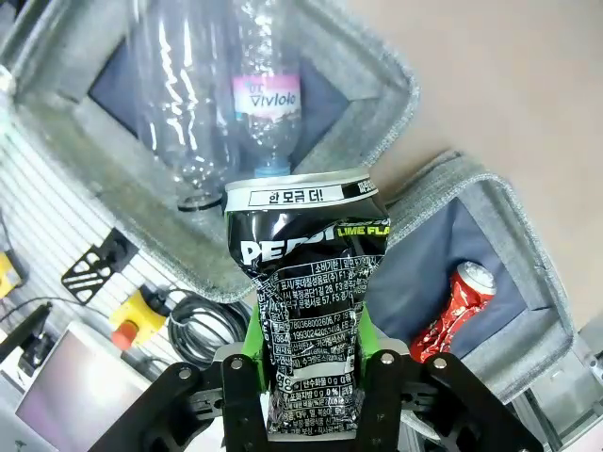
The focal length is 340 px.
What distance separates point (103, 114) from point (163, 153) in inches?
3.19

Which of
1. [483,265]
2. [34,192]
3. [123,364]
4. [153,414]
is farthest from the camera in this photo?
[123,364]

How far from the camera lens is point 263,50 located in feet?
0.89

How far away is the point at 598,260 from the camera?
34.2 centimetres

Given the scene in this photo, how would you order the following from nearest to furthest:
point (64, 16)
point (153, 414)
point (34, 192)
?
point (153, 414) < point (64, 16) < point (34, 192)

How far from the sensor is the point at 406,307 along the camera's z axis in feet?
1.20

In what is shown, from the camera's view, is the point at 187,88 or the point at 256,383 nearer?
the point at 256,383

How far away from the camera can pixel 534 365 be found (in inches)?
13.22

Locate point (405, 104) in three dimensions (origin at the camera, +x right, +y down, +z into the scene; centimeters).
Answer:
(7.0, -8.7, 21.6)

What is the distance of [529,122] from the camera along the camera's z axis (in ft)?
0.96

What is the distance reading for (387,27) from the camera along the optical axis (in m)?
0.27

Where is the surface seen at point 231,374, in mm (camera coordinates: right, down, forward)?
(-23, 46, 102)

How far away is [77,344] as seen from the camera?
0.54 meters

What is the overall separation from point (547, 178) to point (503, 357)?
0.767 feet

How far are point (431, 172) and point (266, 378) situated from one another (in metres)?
0.25

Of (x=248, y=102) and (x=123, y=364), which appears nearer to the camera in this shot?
(x=248, y=102)

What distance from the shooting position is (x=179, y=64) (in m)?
0.28

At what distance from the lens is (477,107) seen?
0.29 metres

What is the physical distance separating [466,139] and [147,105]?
0.32 metres

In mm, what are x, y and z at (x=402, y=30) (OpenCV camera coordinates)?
(93, -188, 271)

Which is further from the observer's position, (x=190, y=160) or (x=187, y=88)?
(x=190, y=160)

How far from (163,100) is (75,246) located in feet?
1.26

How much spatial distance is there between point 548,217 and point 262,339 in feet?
1.21
